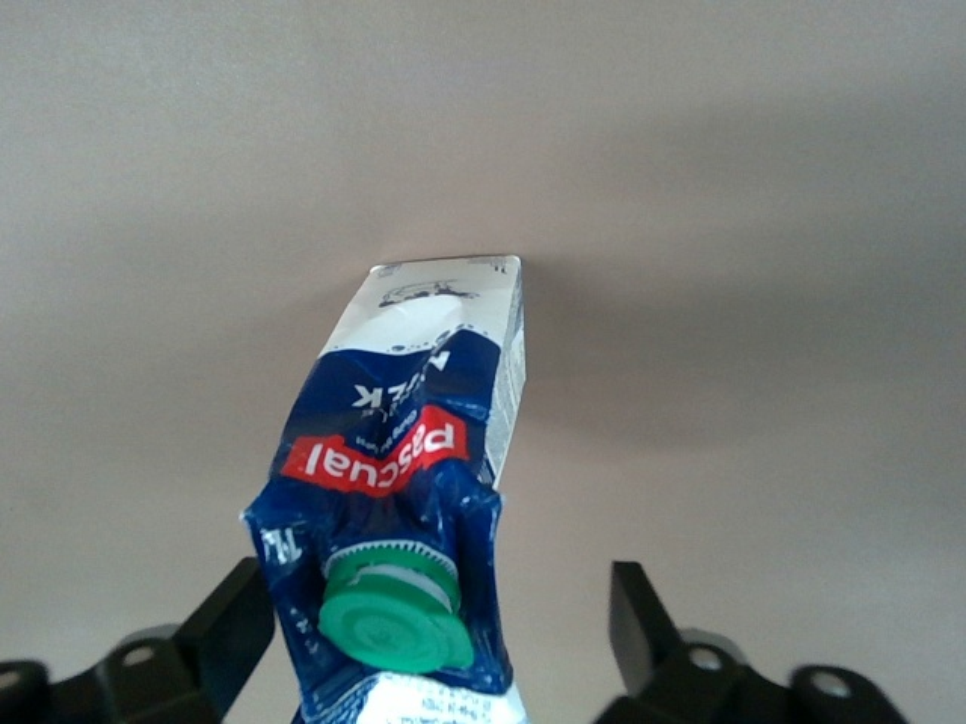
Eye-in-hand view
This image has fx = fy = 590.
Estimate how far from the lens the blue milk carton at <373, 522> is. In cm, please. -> ~13.2 centimeters
